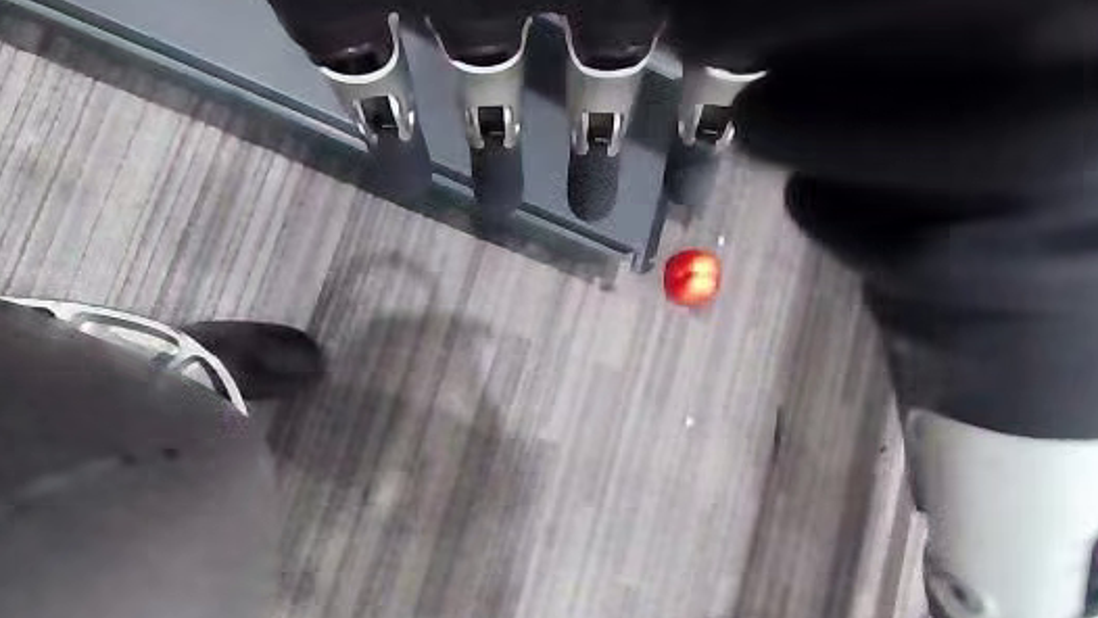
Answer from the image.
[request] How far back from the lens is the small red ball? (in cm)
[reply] 65.4
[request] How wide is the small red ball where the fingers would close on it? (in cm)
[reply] 5.6
